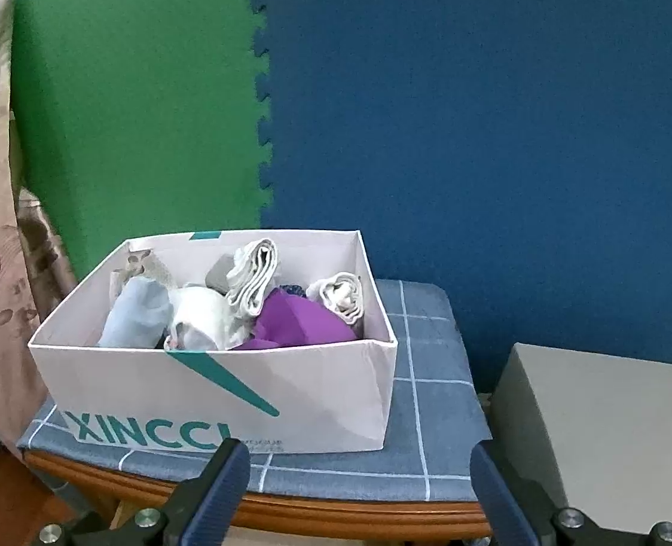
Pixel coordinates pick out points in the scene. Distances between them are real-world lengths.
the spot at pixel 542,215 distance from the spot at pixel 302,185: 37.4 centimeters
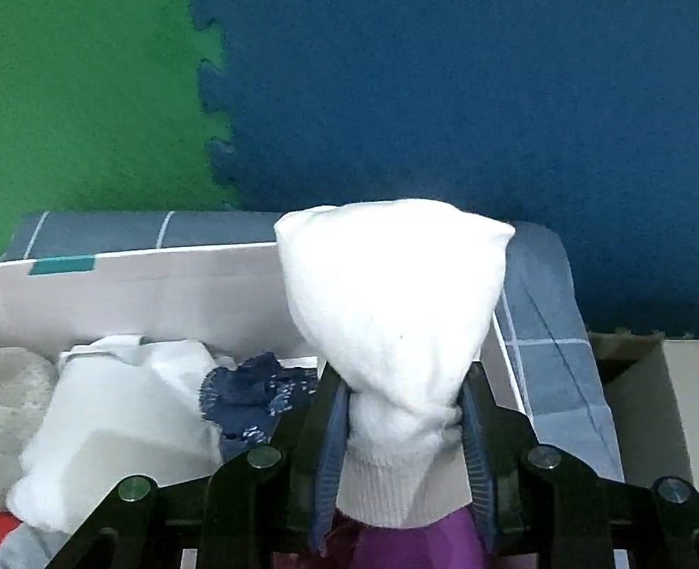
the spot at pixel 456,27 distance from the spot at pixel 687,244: 35.2 centimeters
